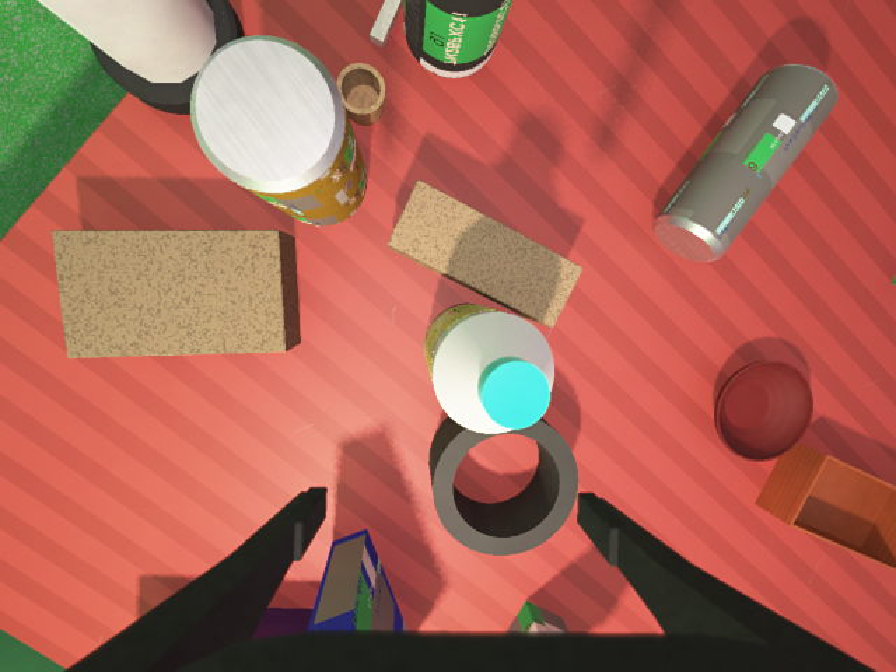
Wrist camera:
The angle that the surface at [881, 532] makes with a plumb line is 0 degrees.
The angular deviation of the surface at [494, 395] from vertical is 90 degrees.
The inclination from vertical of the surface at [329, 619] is 0 degrees.
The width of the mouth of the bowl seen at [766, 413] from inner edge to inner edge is 80 millimeters.
